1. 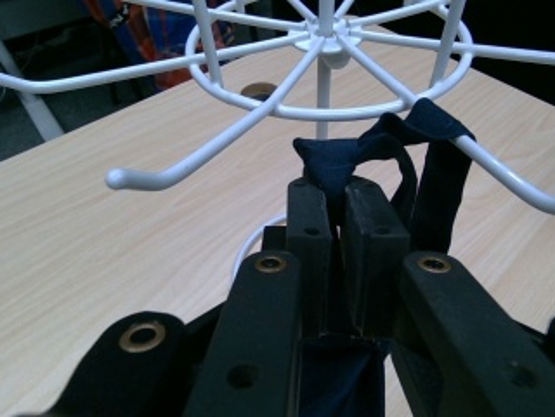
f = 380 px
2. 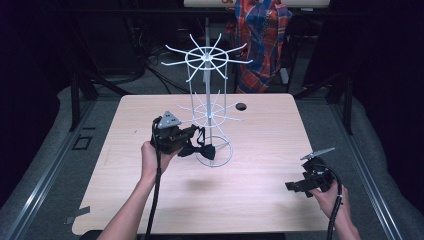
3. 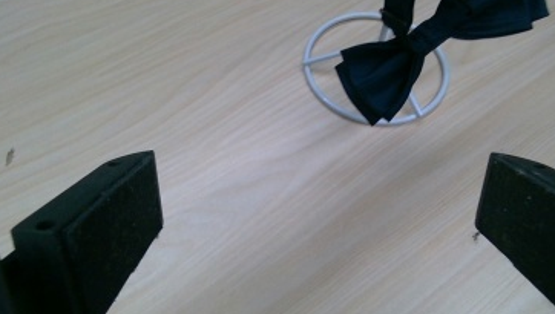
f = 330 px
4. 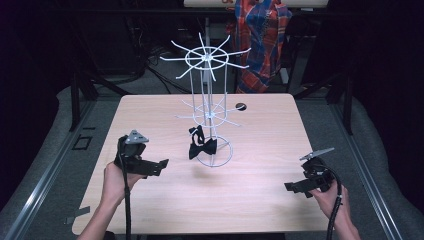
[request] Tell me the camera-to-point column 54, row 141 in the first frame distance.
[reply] Around 416 mm
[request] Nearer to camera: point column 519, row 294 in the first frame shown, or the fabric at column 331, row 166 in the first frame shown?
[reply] The fabric at column 331, row 166 in the first frame shown
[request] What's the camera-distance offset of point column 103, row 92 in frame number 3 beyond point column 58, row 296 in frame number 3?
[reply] Around 252 mm
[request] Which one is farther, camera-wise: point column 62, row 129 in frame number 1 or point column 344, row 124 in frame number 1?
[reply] Point column 62, row 129 in frame number 1
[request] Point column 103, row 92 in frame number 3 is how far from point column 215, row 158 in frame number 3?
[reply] Around 127 mm
